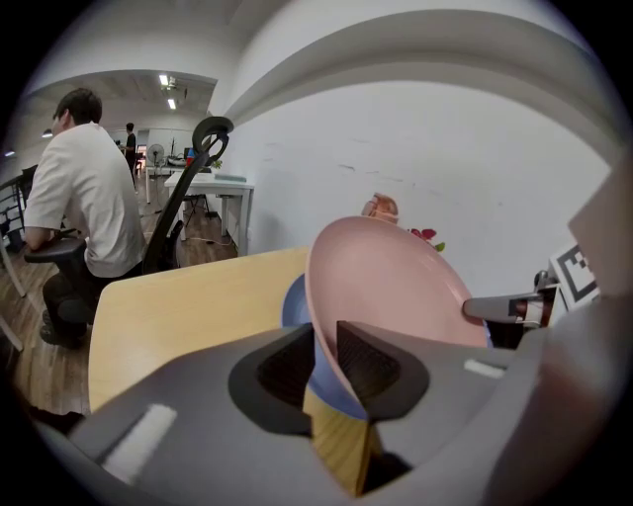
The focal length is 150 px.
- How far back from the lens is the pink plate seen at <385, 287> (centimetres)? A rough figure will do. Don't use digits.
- Seventeen centimetres
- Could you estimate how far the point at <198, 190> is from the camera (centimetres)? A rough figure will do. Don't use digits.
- Seventy-seven centimetres
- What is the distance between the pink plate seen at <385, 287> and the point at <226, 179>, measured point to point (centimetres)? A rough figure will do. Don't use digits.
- One hundred thirty-four centimetres
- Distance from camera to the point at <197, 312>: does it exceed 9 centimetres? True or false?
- True
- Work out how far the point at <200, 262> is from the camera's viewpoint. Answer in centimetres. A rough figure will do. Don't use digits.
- One hundred twenty-two centimetres
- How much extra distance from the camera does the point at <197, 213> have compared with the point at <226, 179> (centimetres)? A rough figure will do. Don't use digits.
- Ninety-seven centimetres
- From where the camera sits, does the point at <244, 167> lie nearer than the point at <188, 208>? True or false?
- True
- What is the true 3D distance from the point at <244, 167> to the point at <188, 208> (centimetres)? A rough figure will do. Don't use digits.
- One hundred ninety-two centimetres
